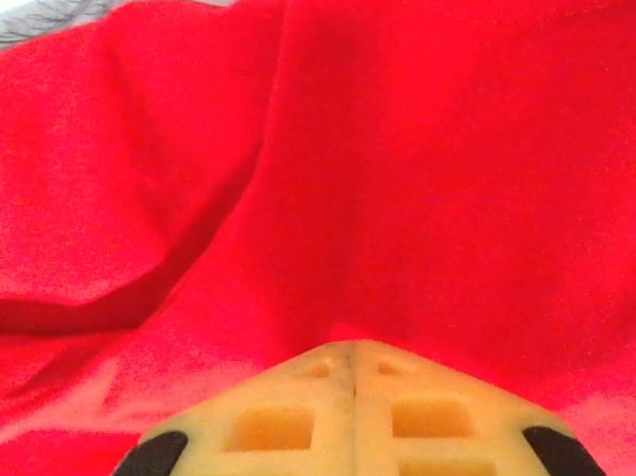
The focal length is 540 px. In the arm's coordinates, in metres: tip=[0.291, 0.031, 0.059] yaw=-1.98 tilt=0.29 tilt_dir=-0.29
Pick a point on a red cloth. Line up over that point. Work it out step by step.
Red cloth: pixel (482, 144)
Spot straight below the gripper: (354, 333)
Offset right in the picture ≈ 0.024 m
Offset up in the picture ≈ 0.037 m
Picture right, in the arm's axes = (cos(yaw), sin(yaw)) = (cos(-1.98), sin(-1.98)) = (-0.398, -0.917)
Picture up, in the arm's axes = (-sin(yaw), cos(yaw)) = (0.917, -0.398)
Move = offset right · picture right + offset up · picture up = 0.024 · (-0.398, -0.917) + 0.037 · (0.917, -0.398) = (0.024, -0.037) m
Target = tip + move = (0.291, 0.031) + (0.024, -0.037) = (0.315, -0.006) m
Length of the move = √(0.024² + (-0.037)²) = 0.044 m
Lined up before moving (within 0.02 m)? 0.044 ≥ 0.02, so no
